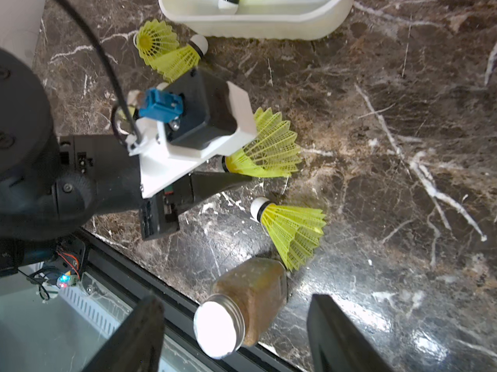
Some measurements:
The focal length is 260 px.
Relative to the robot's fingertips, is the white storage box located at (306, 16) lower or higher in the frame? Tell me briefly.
In the frame, the white storage box located at (306, 16) appears higher than the robot's fingertips.

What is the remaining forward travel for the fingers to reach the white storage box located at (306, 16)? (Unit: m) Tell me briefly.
Around 0.212 metres forward.

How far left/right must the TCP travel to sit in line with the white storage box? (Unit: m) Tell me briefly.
Approximately 0.063 metres to the right.

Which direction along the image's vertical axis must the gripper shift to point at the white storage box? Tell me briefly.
Nudge it up.

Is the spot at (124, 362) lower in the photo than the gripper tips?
Yes.

